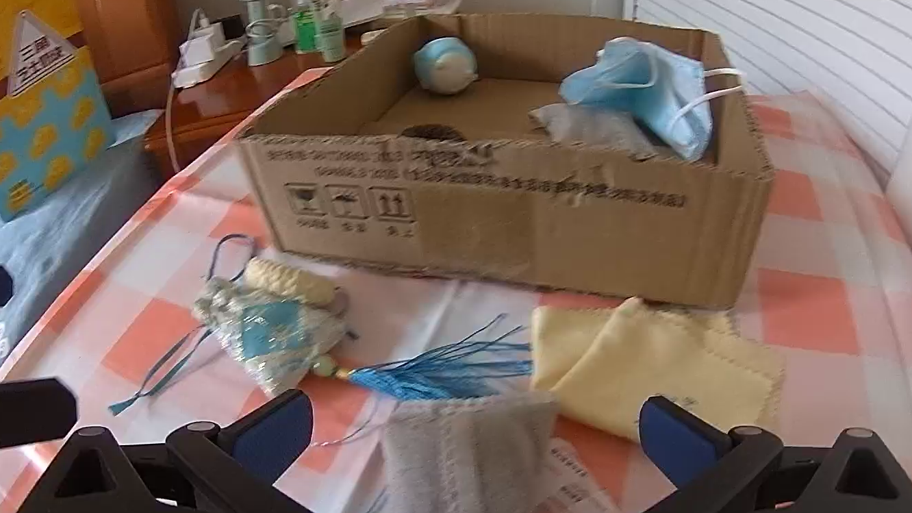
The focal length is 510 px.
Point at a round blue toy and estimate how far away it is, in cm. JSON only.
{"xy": [446, 65], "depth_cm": 36.6}
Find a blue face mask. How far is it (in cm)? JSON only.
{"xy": [646, 91], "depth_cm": 30.7}
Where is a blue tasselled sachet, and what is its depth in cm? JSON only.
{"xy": [276, 334], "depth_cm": 21.6}
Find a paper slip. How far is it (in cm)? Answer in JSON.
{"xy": [578, 495], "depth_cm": 17.3}
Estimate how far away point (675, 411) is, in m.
0.112
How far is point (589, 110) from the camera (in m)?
0.301
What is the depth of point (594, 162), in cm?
19.0
